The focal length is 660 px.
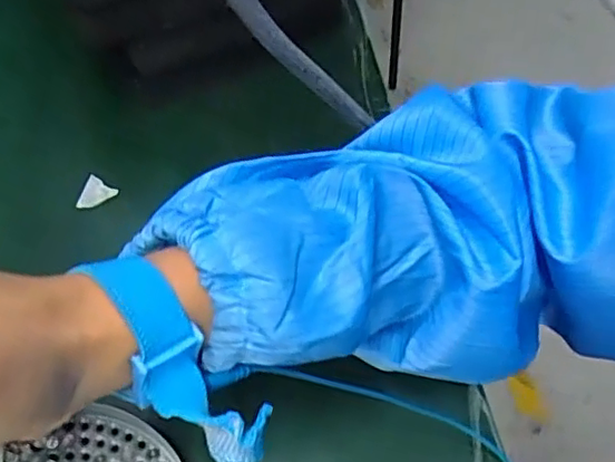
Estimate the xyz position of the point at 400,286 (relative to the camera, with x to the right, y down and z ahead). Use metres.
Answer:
(0.038, 0.022, 0.271)

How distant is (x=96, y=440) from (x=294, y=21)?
276 millimetres

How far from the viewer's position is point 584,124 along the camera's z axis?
0.952 feet

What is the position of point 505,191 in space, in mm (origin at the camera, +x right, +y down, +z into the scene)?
(72, -14, 244)

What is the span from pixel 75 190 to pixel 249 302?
201 mm

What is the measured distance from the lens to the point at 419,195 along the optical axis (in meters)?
0.259

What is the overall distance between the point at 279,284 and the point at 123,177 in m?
0.192

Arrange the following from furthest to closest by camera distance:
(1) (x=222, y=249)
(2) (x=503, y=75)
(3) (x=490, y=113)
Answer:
(2) (x=503, y=75) → (3) (x=490, y=113) → (1) (x=222, y=249)

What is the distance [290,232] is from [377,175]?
0.046m

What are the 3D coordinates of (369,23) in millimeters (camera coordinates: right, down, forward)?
(151, -505, 1628)

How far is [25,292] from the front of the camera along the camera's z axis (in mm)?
183

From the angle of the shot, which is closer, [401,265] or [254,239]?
[254,239]

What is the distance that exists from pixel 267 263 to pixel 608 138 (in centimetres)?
15.3

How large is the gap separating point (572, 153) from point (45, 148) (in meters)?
0.288

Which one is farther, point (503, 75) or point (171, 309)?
point (503, 75)

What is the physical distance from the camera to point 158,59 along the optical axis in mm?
391

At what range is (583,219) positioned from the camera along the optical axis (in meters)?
0.271

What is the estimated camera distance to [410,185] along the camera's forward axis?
0.256 meters

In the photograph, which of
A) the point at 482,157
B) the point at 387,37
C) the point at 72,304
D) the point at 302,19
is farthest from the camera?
the point at 387,37

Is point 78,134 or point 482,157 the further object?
point 78,134

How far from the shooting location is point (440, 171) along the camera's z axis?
24.9cm

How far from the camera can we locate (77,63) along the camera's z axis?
0.394 metres

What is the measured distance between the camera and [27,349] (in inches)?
6.39
